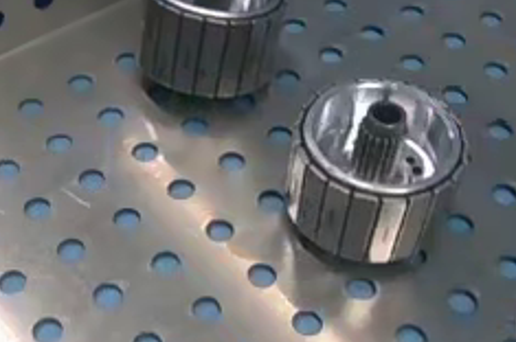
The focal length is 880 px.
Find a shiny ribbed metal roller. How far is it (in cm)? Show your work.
Pixel: (211, 7)
Edges: (145, 15), (274, 40)
Size in pixels = √((274 − 145)² + (40 − 15)²) = 131 px
Actual size ≈ 3.6 cm
Depth = focal length × actual size ÷ size in pixels = 880 × 3.6 ÷ 131 = 24.2 cm
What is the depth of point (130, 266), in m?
0.22
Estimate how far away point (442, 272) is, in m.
0.21
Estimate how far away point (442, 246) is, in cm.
21.9
